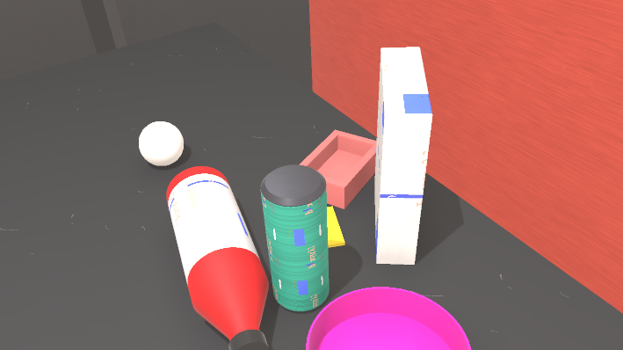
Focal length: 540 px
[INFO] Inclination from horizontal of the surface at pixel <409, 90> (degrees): 0
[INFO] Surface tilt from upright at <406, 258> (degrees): 0
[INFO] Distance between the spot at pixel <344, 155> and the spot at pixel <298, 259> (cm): 25.6
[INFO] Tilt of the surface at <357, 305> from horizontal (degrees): 85
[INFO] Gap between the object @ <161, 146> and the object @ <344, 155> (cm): 15.7
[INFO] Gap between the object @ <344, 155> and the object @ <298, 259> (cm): 10.5
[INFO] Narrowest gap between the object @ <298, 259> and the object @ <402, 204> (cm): 5.6
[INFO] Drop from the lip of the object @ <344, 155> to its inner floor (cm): 2.2
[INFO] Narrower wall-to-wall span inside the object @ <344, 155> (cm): 4.9
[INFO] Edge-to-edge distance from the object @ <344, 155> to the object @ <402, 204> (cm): 1.0
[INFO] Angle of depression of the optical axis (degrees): 36
